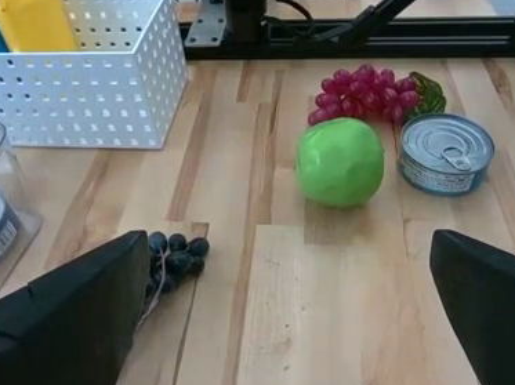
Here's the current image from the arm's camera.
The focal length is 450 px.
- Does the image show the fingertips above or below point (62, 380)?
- Above.
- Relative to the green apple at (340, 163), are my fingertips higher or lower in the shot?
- Lower.
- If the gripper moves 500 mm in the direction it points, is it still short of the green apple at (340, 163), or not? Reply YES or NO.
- NO.
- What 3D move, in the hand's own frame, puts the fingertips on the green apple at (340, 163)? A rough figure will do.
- 62 mm to the right, then 68 mm down, then 256 mm forward.
